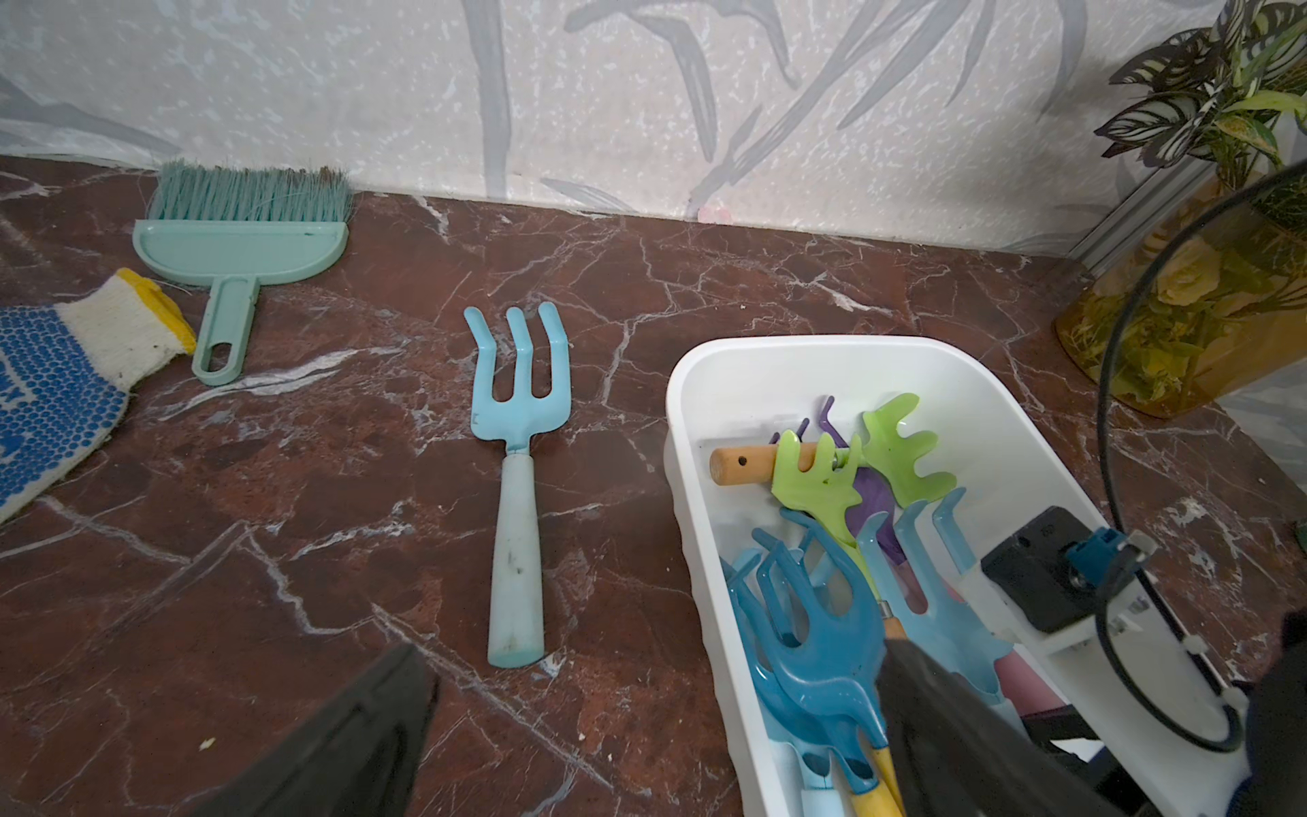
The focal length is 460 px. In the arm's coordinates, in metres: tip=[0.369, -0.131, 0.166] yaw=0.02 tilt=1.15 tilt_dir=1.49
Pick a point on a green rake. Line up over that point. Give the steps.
Green rake: pixel (821, 472)
Going straight down, the gripper lands at: (577, 733)
Gap right in the picture: about 0.144 m
Gap up in the picture: about 0.133 m
Picture right, in the arm's axes = (cos(yaw), sin(yaw)) = (cos(0.02), sin(0.02)) = (1.000, 0.020)
Picture up, in the arm's axes = (-sin(yaw), cos(yaw)) = (-0.020, 1.000)
Move = gap right * picture right + gap up * picture up = 0.144 * (1.000, 0.020) + 0.133 * (-0.020, 1.000) = (0.141, 0.136) m
New position = tip + move = (0.369, -0.131) + (0.141, 0.136) = (0.510, 0.005) m
Length of the move = sqrt(0.141^2 + 0.136^2) = 0.196 m
Lined up before moving (within 0.02 m)? 0.196 >= 0.02, so no
